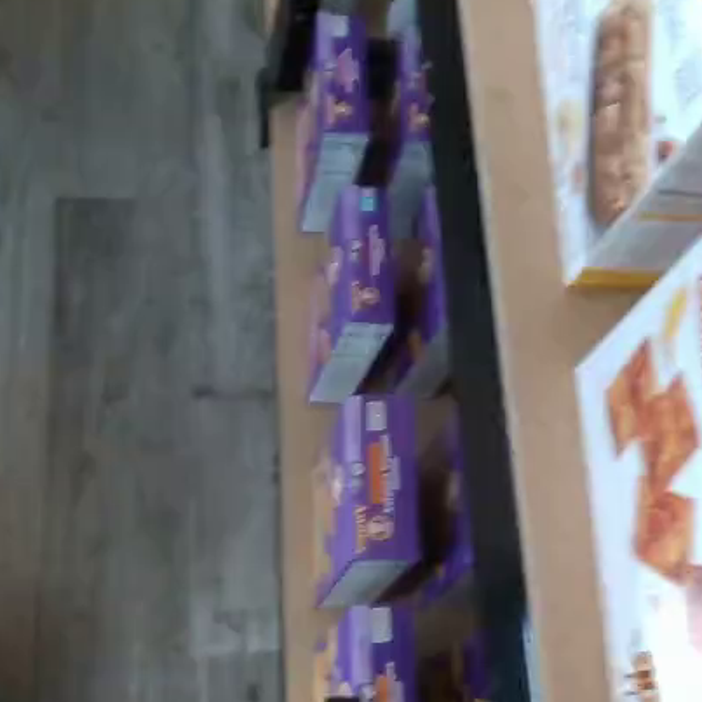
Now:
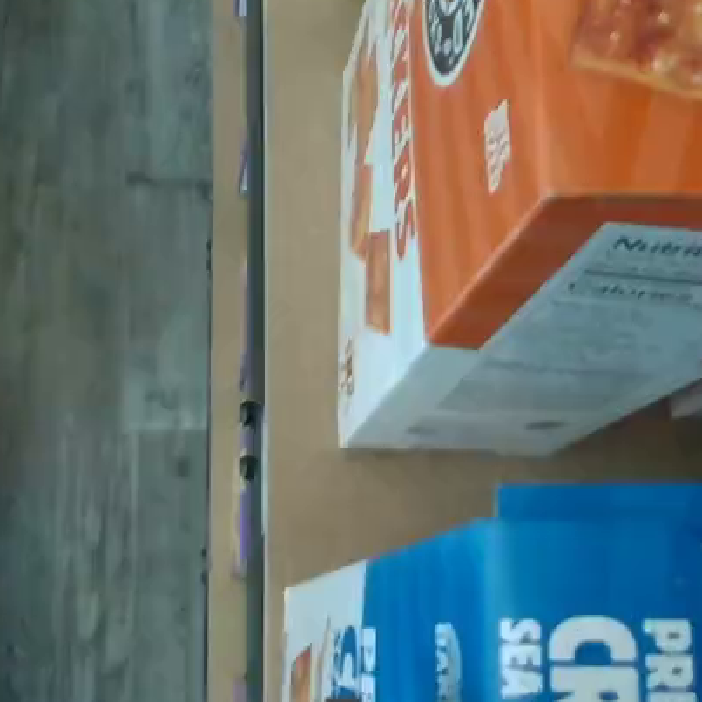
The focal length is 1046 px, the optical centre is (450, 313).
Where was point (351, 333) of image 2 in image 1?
[649, 646]
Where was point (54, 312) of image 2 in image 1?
[123, 533]
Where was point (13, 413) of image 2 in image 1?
[82, 642]
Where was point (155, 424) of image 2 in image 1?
[224, 647]
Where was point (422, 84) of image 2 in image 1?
out of view
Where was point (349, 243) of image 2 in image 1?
[629, 552]
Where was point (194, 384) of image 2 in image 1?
[262, 602]
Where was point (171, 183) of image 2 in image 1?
[234, 396]
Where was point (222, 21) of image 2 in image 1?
[284, 240]
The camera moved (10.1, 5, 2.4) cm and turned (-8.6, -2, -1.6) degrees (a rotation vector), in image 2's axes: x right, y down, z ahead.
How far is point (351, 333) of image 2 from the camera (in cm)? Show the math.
In image 1: (649, 646)
Lens distortion: small
Without the rotation = (649, 646) rotated by (8.6, 2, 1.6) degrees = (672, 487)
Disparity in x = 672 - 351 = 321 px
Pixels from centre = 672 - 450 = 222 px
Depth = (focal length × move right - pixels from centre × move ahead) / disparity = (1046 × 10.1 - 222 × 2.4) / 321 = (10564.6 - 532.8) / 321 = 10031.8 / 321 = 31.3 cm
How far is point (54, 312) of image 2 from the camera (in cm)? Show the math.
In image 1: (123, 533)
Lens distortion: small
Without the rotation = (123, 533) rotated by (8.6, 2, 1.6) degrees = (165, 363)
Disparity in x = 165 - 54 = 111 px
Pixels from centre = 165 - 450 = -285 px
Depth = (focal length × move right - pixels from centre × move ahead) / disparity = (1046 × 10.1 - (-285) × 2.4) / 111 = (10564.6 - (-684)) / 111 = 11248.6 / 111 = 101.3 cm
